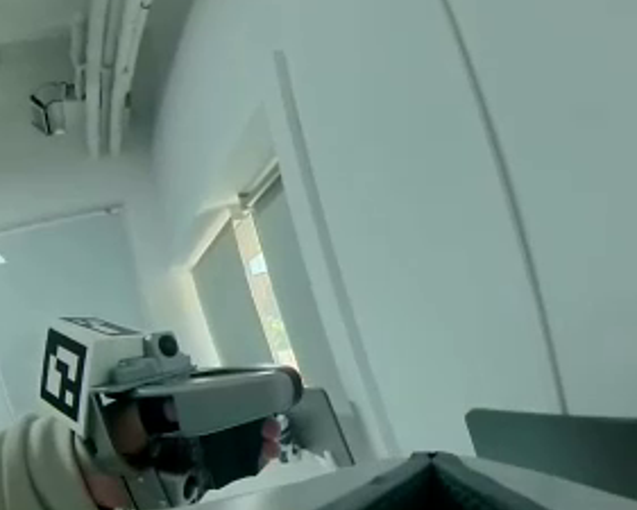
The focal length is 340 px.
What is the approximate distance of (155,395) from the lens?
0.21m

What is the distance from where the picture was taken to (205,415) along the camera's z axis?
20.8 cm

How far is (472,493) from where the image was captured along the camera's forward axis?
0.07 metres

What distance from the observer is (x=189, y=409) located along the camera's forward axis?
208 mm

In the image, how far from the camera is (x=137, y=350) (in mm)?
261

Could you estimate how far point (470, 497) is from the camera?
70 millimetres

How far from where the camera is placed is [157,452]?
0.743 ft

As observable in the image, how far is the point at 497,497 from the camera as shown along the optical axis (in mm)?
62
